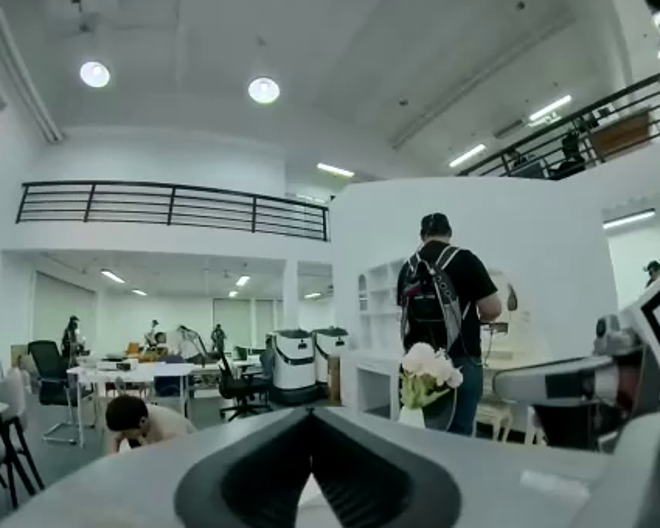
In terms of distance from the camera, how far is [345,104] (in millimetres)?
4641

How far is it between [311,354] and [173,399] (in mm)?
1882

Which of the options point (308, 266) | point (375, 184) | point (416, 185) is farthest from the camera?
point (308, 266)

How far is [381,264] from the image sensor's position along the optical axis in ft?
9.62

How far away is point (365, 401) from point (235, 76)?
5.72m

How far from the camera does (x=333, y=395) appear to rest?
2887mm

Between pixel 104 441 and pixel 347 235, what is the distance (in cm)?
416.8

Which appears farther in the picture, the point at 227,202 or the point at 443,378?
the point at 227,202

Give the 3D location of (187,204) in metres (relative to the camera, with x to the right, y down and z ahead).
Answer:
(-2.416, -1.082, 3.563)

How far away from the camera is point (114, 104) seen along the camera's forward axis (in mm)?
2943

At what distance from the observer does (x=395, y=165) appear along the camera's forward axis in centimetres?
598.2

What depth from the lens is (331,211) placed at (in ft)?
14.58

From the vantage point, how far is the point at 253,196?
13.433ft

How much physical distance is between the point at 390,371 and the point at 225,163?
4.40 metres

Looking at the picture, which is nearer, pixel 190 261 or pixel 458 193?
pixel 458 193

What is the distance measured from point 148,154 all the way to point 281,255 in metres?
3.13

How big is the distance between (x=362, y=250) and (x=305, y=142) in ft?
9.67

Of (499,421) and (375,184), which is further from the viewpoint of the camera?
(375,184)

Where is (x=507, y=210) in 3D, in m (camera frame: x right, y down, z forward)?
(1.596, -0.508, 1.885)

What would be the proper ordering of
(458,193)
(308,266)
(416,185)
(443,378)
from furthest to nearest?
(308,266) → (416,185) → (458,193) → (443,378)

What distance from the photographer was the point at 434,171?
6690 mm

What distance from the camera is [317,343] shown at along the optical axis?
333.3 centimetres

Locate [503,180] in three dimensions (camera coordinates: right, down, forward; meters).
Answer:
(1.609, -0.791, 1.912)
